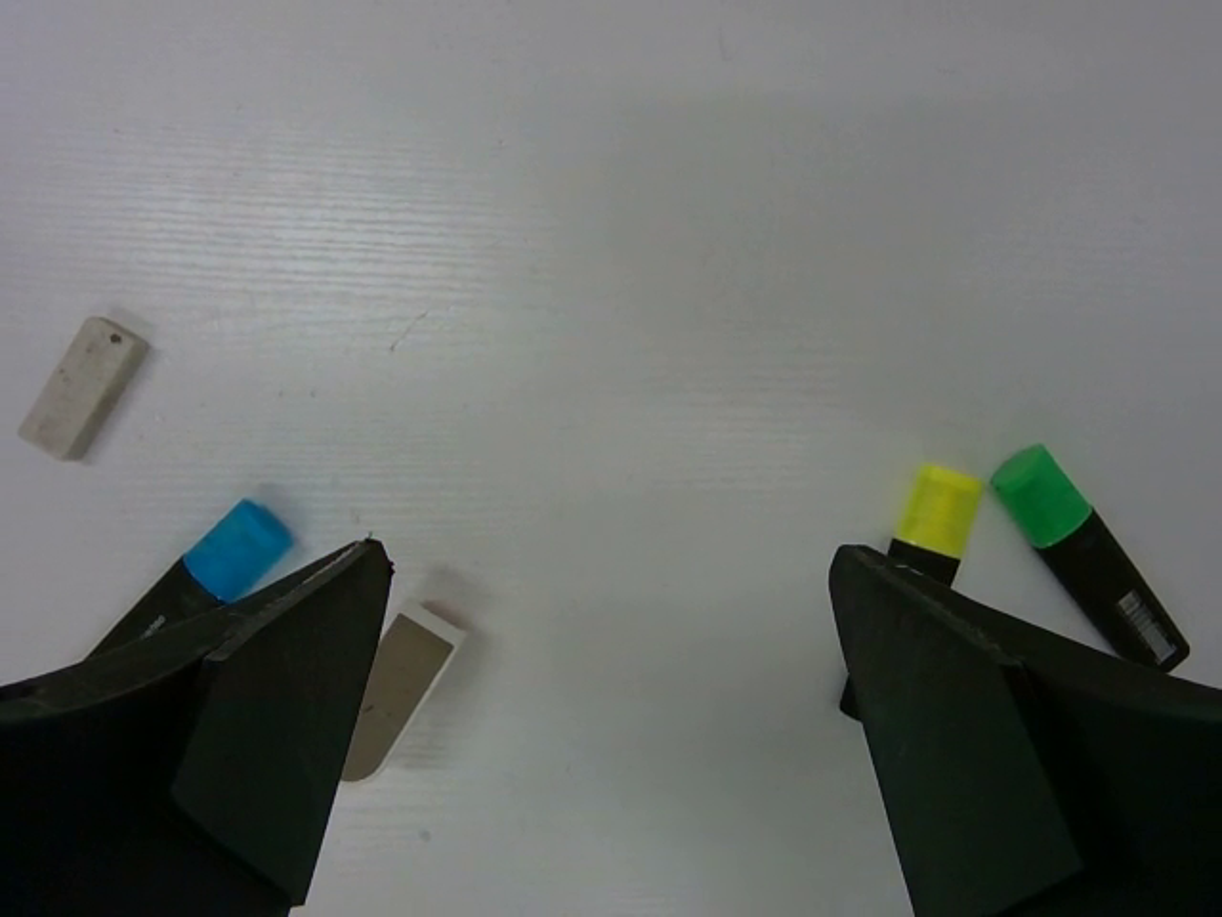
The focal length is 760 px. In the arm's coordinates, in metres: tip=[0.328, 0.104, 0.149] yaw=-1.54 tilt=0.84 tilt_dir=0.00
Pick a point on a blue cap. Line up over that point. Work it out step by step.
Blue cap: pixel (249, 543)
Going straight down, the gripper lands at: (597, 501)
Error right in the picture ≈ -0.130 m
Error up in the picture ≈ -0.014 m
Picture right, in the arm's axes = (cos(yaw), sin(yaw)) = (cos(-1.54), sin(-1.54)) = (0.031, -1.000)
Picture up, in the arm's axes = (-sin(yaw), cos(yaw)) = (1.000, 0.031)
Move = error right × picture right + error up × picture up = -0.130 × (0.031, -1.000) + (-0.014) × (1.000, 0.031) = (-0.018, 0.130) m
New position = tip + move = (0.328, 0.104) + (-0.018, 0.130) = (0.310, 0.234) m
Length of the move = √((-0.018)² + 0.130²) = 0.131 m
Lined up already (within 0.02 m)? 0.131 ≥ 0.02, so no
